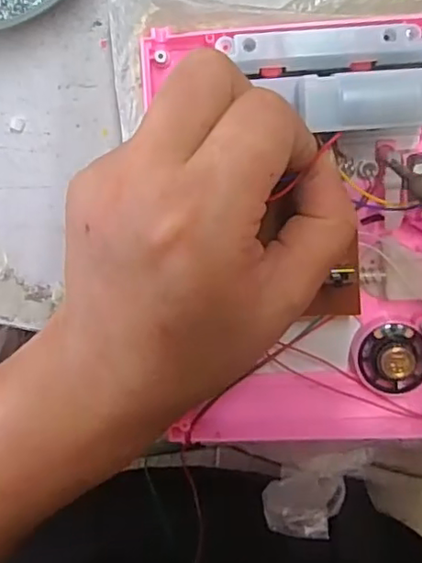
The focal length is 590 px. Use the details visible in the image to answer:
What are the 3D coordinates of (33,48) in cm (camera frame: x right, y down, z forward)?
(-8.1, -10.6, 25.1)

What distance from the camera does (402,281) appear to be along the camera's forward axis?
9.06 inches

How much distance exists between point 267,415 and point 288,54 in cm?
14.5

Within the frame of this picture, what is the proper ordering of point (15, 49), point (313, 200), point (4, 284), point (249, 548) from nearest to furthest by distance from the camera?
point (313, 200) < point (15, 49) < point (4, 284) < point (249, 548)

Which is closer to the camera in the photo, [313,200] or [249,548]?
[313,200]

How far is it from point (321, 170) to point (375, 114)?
0.025 m

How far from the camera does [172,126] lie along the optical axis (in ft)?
0.538

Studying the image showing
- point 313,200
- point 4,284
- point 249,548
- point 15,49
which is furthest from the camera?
point 249,548

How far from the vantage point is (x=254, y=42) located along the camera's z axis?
0.200 metres

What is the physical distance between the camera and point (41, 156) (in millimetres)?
266

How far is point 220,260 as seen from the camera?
0.163m

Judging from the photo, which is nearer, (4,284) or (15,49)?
(15,49)

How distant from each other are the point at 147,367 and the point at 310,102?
100mm

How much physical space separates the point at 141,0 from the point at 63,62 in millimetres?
56

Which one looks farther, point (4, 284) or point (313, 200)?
point (4, 284)

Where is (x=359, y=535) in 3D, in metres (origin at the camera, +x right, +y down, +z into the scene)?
(0.079, 0.132, 0.347)

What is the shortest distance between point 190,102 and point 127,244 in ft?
0.148

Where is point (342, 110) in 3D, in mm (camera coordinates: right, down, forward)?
(43, -57, 189)

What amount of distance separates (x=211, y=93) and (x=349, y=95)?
0.164ft

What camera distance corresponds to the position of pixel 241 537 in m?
0.321

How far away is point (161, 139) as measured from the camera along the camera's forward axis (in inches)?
6.44

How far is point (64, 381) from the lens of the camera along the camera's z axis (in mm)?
204

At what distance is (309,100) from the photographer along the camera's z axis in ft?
0.621
